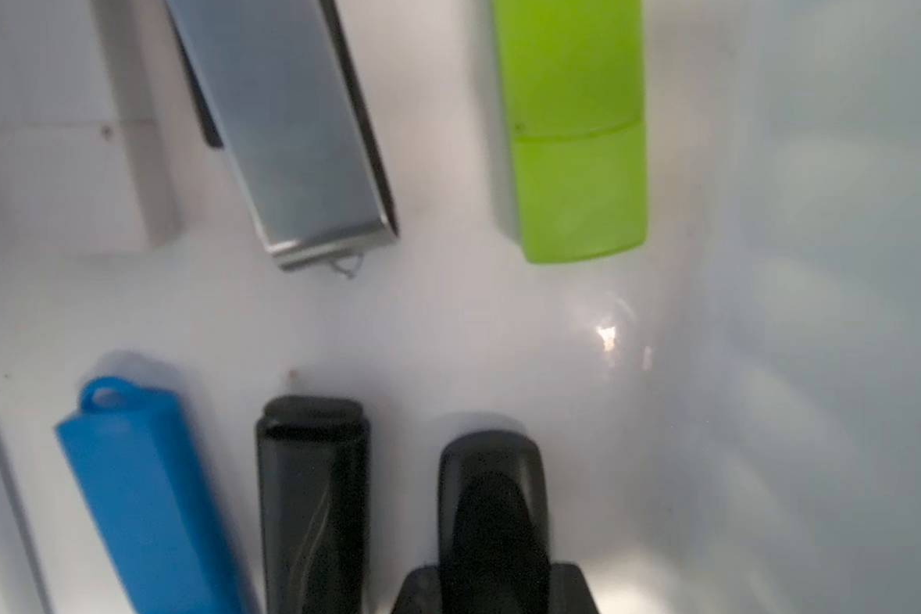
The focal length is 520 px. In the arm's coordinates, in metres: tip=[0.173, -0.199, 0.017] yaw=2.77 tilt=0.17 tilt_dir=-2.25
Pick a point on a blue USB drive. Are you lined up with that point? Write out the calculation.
Blue USB drive: at (126, 443)
Spot straight below the gripper: (507, 559)
Gap right in the image ≈ -0.060 m
Gap up in the image ≈ 0.026 m
Image right, in the arm's axes = (cos(yaw), sin(yaw)) = (cos(2.77), sin(2.77)) = (-0.932, 0.363)
Image up, in the arm's axes = (-sin(yaw), cos(yaw)) = (-0.363, -0.932)
Move = gap right * image right + gap up * image up = -0.060 * (-0.932, 0.363) + 0.026 * (-0.363, -0.932) = (0.046, -0.046) m
Target = tip + move = (0.173, -0.199) + (0.046, -0.046) = (0.219, -0.245) m
Length of the move = sqrt(0.046^2 + (-0.046)^2) = 0.065 m
Lined up (within 0.02 m)? 0.065 >= 0.02, so no
